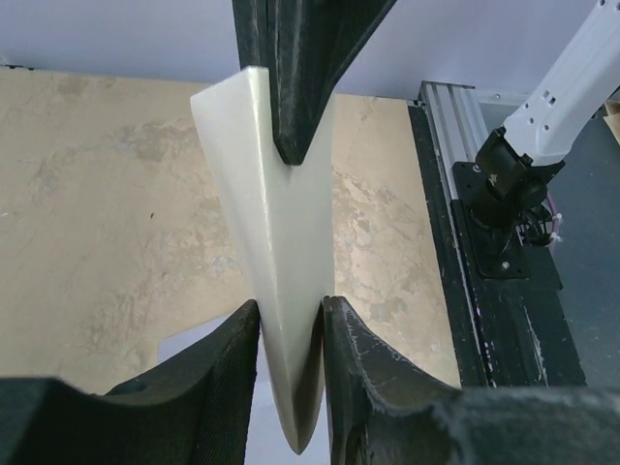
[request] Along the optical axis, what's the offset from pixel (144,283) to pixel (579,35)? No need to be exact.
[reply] -11cm
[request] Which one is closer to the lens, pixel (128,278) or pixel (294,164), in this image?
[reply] pixel (294,164)
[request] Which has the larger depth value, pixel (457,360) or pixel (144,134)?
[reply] pixel (144,134)
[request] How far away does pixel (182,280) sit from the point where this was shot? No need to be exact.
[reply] 50cm
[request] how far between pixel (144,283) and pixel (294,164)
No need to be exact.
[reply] 44cm
